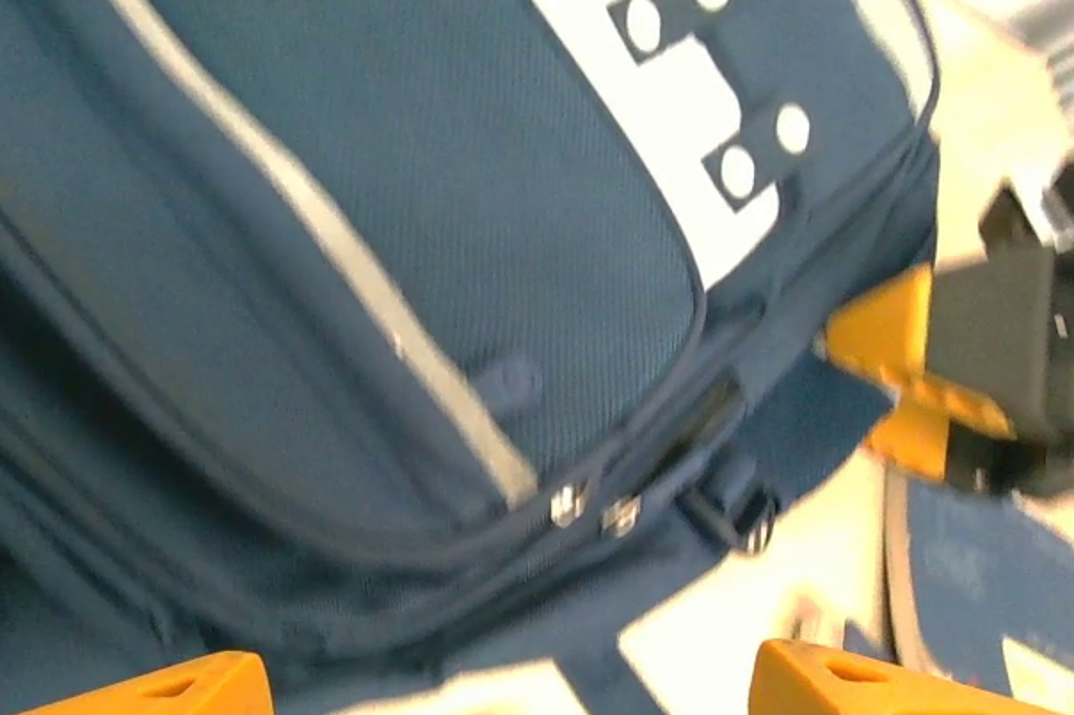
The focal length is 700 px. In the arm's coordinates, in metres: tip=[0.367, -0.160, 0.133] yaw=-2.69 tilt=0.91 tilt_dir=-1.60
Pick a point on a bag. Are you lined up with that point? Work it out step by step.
Bag: pixel (376, 329)
Going straight down, the gripper lands at: (329, 663)
Error right in the image ≈ -0.004 m
Error up in the image ≈ 0.071 m
Image right, in the arm's axes = (cos(yaw), sin(yaw)) = (cos(-2.69), sin(-2.69)) = (-0.900, -0.436)
Image up, in the arm's axes = (-sin(yaw), cos(yaw)) = (0.436, -0.900)
Move = error right × image right + error up × image up = -0.004 × (-0.900, -0.436) + 0.071 × (0.436, -0.900) = (0.035, -0.062) m
Goal = tip + move = (0.367, -0.160) + (0.035, -0.062) = (0.402, -0.222) m
Length of the move = √(0.035² + (-0.062)²) = 0.071 m
Lined up (within 0.02 m)? 0.071 ≥ 0.02, so no
